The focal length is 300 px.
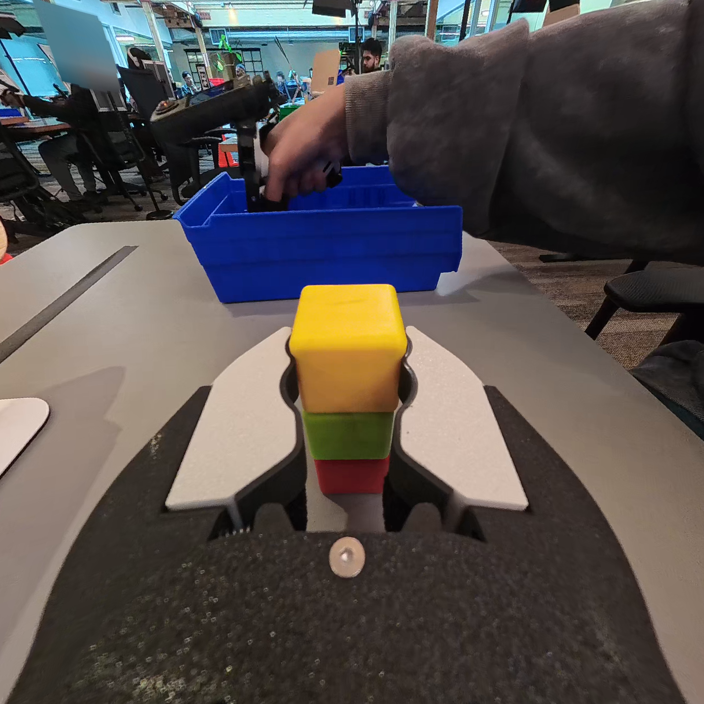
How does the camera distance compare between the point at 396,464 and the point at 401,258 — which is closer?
the point at 396,464

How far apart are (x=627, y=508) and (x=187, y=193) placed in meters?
2.328

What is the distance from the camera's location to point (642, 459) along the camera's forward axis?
20.0 cm

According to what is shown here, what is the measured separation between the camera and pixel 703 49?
20.1 cm

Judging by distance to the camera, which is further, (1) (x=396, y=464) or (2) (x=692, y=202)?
(2) (x=692, y=202)

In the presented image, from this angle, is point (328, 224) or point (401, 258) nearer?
point (328, 224)

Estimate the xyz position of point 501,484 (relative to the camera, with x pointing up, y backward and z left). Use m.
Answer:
(-0.029, -0.064, -0.032)

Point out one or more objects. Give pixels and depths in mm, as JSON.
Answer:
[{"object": "bin", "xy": [323, 251], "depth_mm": 316}, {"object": "grey table", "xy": [114, 323], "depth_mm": 328}]

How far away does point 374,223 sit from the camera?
29.7cm

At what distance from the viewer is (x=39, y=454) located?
210mm

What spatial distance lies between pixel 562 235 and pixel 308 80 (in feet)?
8.648

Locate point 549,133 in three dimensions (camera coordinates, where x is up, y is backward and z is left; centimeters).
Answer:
(18.9, -25.6, -17.1)

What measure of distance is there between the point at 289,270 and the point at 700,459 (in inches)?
14.56

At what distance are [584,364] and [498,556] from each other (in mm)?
290

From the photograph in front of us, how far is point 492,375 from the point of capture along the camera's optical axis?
0.854ft

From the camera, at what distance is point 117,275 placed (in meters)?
0.415

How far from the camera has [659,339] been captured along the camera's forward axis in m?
1.350

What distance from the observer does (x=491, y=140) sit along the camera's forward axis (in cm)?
26.4
